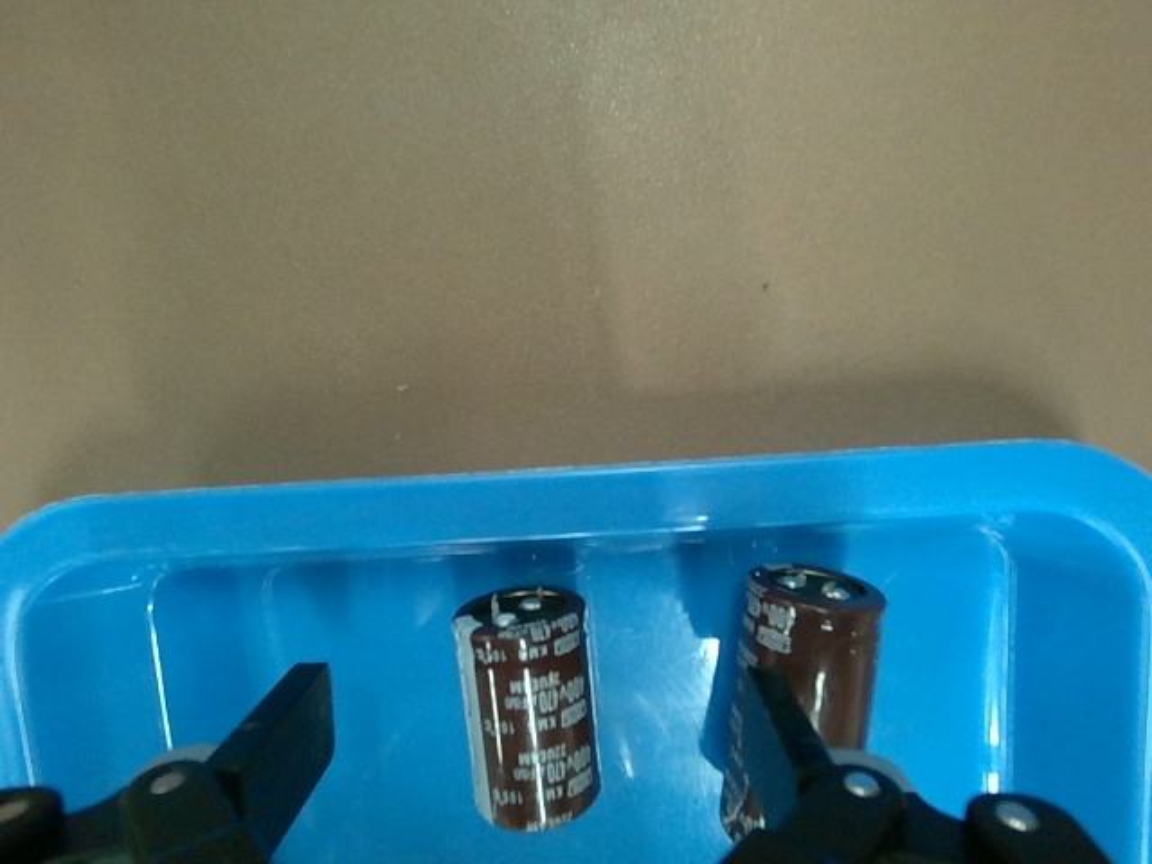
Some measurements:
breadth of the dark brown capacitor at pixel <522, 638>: 2.7 cm
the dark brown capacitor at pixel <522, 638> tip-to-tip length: 5.2 cm
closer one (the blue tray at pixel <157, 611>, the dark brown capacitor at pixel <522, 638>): the dark brown capacitor
